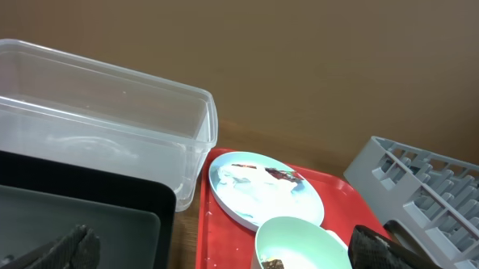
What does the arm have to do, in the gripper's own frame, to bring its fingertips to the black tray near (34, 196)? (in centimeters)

Left 20.9 centimetres, down 10.4 centimetres, forward 16.1 centimetres

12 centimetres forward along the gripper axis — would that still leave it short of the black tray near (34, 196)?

Yes

